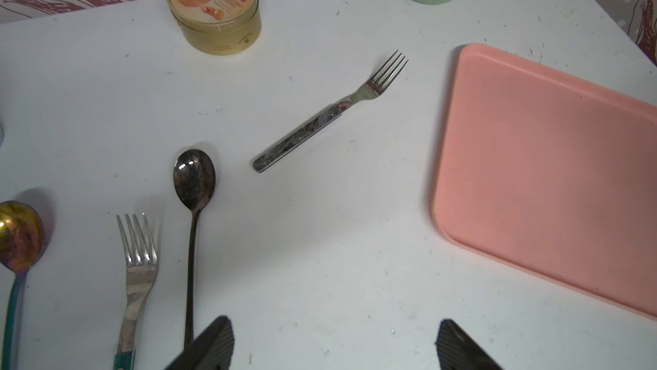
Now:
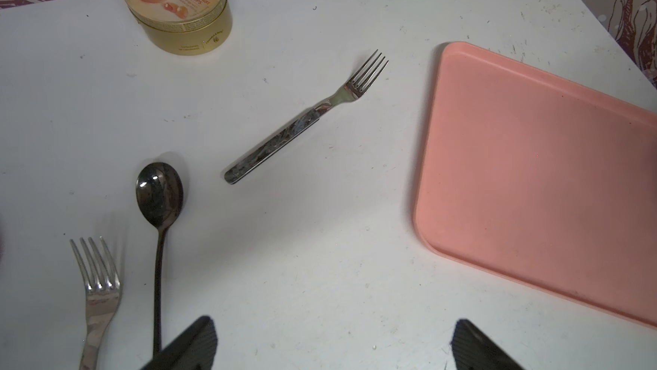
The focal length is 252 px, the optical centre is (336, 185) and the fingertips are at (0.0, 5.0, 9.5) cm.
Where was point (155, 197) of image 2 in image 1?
[190, 180]
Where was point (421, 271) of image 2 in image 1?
[439, 261]
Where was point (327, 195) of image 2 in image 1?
[348, 186]
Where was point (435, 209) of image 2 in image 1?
[454, 202]
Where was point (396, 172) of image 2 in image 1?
[414, 166]
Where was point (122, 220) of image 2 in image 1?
[160, 200]
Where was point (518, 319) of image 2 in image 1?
[537, 313]
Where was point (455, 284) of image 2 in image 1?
[473, 275]
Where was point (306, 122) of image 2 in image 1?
[329, 117]
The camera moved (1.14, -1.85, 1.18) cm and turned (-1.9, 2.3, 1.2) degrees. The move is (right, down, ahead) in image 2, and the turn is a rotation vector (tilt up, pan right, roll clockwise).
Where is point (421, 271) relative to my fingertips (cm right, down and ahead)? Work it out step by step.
In image 1: (439, 261)
Lens distortion: small
With the camera's turn undone = (439, 261) rotated by (1.9, -2.3, -1.2) degrees = (428, 249)
Shift in y = 249 − 271 = -22 px
Pixels from centre = 249 − 185 = 64 px
Depth = (focal length × move down − pixels from centre × move ahead) / shift = (252 × (-1.85) − 64 × 1.18) / (-22) = (-466.2 − 75.52) / (-22) = -541.72 / (-22) = 24.6 cm
Right of the camera ≈ 8.3 cm
Down from the camera ≈ 7.8 cm
Offset = (right, down, depth) − fingertips = (8.3, 7.8, 24.6) − (0.0, 5.0, 9.5) = (8.3, 2.8, 15.1) cm
Is that point where the fingertips would close? no
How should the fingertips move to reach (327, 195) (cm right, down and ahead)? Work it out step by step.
In image 1: (348, 186)
Lens distortion: small
With the camera's turn undone = (348, 186) rotated by (1.9, -2.3, -1.2) degrees = (338, 177)
Shift in y = 177 − 195 = -18 px
Pixels from centre = 177 − 185 = -8 px
Depth = (focal length × move down − pixels from centre × move ahead) / shift = (252 × (-1.85) − (-8) × 1.18) / (-18) = (-466.2 − (-9.44)) / (-18) = -456.76 / (-18) = 25.4 cm
Right of the camera = (x − centre x) × depth / focal length = (327 − 336) × 25.4 / 252 = -0.9 cm
Down from the camera = (y − centre y) × depth / focal length = (195 − 185) × 25.4 / 252 = 1.0 cm
Offset = (right, down, depth) − fingertips = (-0.9, 1.0, 25.4) − (0.0, 5.0, 9.5) = (-0.9, -4.0, 15.9) cm
Is that point where the fingertips would close? no
